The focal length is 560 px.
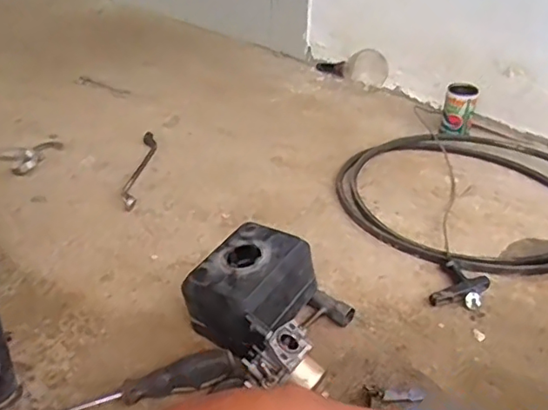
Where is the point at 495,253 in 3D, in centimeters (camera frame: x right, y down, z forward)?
(30.3, 6.6, 76.0)

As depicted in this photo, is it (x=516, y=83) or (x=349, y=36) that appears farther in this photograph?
(x=349, y=36)

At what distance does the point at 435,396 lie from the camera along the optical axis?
55.0cm

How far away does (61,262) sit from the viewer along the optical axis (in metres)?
0.712

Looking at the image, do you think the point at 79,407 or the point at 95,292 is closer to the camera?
the point at 79,407

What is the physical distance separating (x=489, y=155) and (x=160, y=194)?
1.798ft

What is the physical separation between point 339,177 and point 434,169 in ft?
0.529

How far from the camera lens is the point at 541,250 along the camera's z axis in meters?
0.739

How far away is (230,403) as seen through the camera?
35.3 cm

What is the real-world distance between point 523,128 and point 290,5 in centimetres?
58.9

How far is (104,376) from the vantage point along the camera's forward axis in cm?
56.4

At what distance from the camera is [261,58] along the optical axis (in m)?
1.306

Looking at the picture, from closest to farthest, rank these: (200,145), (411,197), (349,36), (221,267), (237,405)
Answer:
(237,405), (221,267), (411,197), (200,145), (349,36)

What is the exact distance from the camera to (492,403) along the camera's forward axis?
1.784ft

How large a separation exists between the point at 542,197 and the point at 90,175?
703 millimetres

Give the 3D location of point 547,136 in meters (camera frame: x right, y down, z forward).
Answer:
(0.491, -0.123, 0.999)

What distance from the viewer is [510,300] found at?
666mm

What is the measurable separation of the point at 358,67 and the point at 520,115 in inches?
13.13

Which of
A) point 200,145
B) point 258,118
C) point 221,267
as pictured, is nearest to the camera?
point 221,267

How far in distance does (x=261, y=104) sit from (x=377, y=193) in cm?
37.8

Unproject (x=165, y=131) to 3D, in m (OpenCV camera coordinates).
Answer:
(-0.195, -0.133, 1.003)

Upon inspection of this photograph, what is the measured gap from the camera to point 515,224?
0.783 meters

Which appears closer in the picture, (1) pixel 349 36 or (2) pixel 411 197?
(2) pixel 411 197
